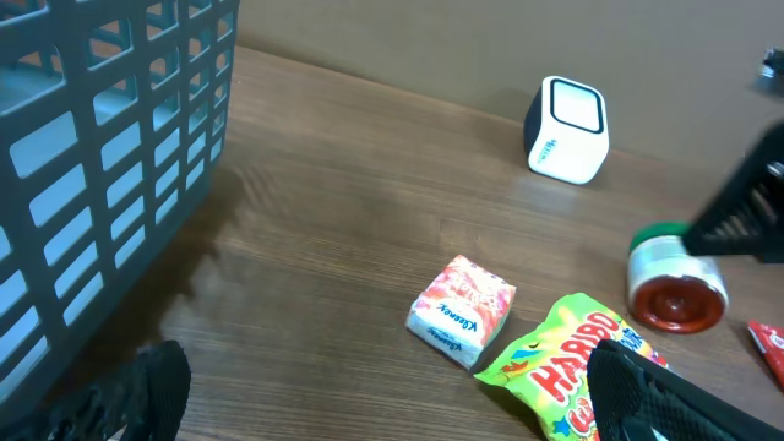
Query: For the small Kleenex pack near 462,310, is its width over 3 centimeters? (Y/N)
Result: Y
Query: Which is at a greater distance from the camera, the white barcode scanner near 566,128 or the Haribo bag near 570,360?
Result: the white barcode scanner
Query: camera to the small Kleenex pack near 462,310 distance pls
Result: around 26.8 centimeters
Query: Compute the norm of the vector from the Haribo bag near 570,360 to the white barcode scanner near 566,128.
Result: around 30.6 centimeters
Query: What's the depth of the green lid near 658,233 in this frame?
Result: around 34.6 centimeters
